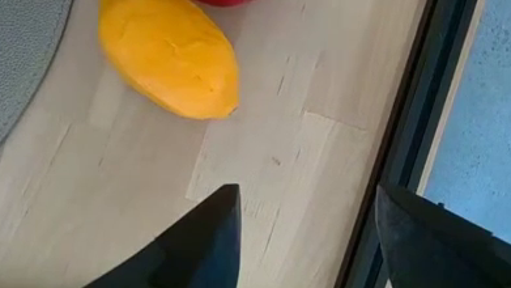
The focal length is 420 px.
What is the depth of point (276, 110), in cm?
24.1
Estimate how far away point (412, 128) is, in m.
0.237
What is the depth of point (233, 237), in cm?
9.3
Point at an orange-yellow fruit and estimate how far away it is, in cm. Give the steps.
Pixel: (167, 49)
Edge pixels: (132, 87), (205, 15)
Span in the image = √((205 − 132)² + (87 − 15)²) = 103 px
Physical span ≈ 4.7 cm
Depth = focal length × physical span / span in the image = 420 × 4.7 / 103 = 19.2 cm
